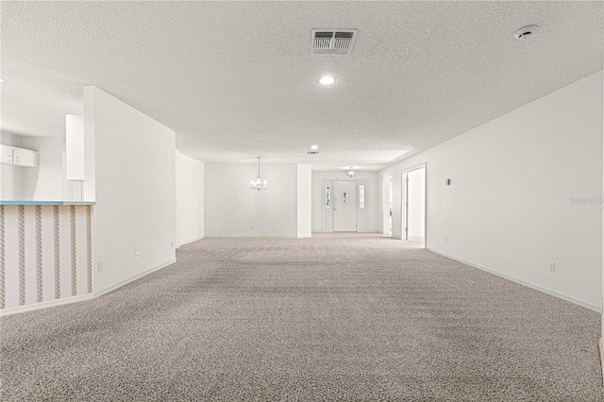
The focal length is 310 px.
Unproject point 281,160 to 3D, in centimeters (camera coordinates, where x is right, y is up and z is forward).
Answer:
(-68, 134, 1029)

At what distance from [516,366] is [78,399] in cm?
267

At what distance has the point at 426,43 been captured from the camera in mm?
2686

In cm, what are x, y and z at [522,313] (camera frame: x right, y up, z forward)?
(219, -112, 307)

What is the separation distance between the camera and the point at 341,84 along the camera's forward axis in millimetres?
3615

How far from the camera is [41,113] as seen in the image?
487 centimetres

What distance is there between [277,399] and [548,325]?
8.49 ft

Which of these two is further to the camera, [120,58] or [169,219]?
[169,219]

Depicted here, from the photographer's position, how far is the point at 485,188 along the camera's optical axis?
5.26m

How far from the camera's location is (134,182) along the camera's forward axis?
4.56 meters

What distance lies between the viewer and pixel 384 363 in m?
2.07

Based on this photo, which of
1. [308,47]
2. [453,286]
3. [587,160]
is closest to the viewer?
[308,47]

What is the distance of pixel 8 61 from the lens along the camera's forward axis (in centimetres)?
304

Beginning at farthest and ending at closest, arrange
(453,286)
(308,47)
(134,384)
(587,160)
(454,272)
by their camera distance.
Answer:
(454,272)
(453,286)
(587,160)
(308,47)
(134,384)

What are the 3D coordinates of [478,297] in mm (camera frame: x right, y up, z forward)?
(2069, -1131, 3607)

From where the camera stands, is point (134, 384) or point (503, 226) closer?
point (134, 384)

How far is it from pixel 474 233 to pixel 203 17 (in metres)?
5.46

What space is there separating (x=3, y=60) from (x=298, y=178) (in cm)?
846

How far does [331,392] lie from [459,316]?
1.82m

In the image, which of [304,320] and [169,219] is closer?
[304,320]

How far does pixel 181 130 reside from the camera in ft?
19.5

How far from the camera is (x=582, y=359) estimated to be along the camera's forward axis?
7.04 feet

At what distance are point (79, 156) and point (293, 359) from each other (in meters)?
3.79
